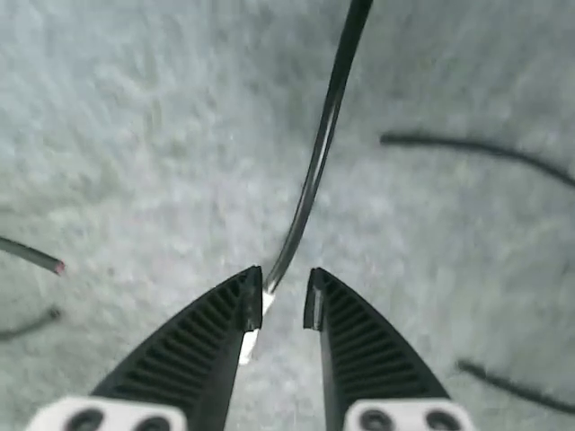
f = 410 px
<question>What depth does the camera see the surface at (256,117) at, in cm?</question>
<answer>I'd say 14.6 cm.</answer>
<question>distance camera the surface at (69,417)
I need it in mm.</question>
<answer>I'd say 71 mm.</answer>
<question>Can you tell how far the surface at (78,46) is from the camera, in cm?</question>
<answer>13.9 cm from the camera.</answer>
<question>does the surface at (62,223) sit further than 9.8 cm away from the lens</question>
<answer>Yes.</answer>
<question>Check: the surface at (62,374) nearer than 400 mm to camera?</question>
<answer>Yes.</answer>
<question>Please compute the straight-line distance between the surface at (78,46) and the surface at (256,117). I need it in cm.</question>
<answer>roughly 6.4 cm</answer>
